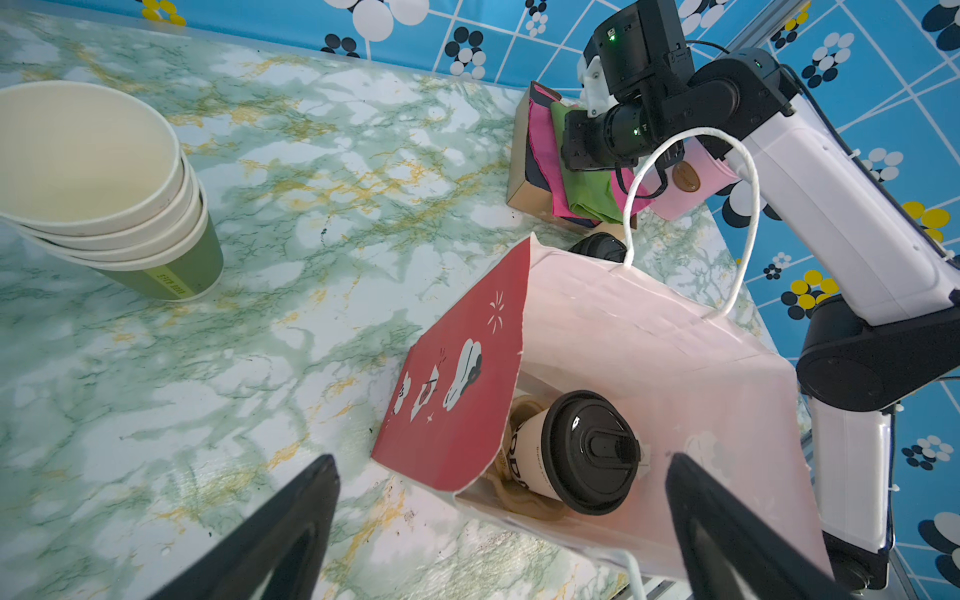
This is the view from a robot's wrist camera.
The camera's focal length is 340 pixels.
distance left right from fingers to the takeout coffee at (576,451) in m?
Right: 0.062 m.
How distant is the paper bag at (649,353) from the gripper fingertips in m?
Approx. 0.211 m.
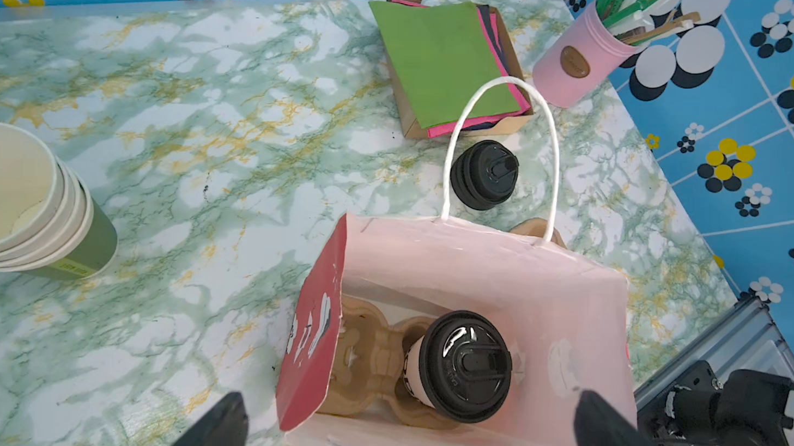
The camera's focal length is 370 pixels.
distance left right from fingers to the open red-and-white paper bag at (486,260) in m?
Right: 0.065 m.
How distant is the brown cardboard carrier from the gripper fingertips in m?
Approx. 0.322 m.
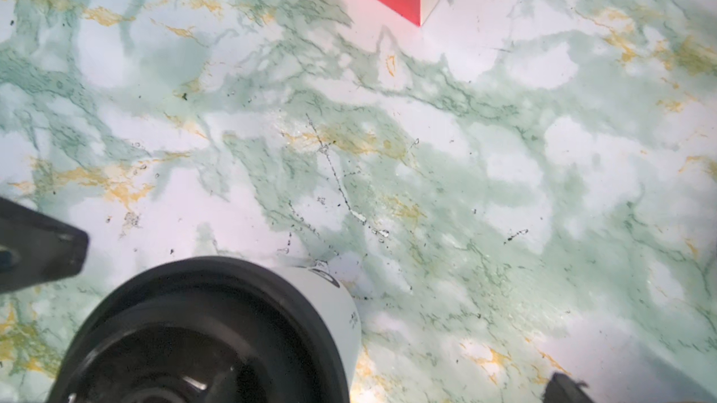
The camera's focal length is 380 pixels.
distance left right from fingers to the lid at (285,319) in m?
Left: 0.028 m.
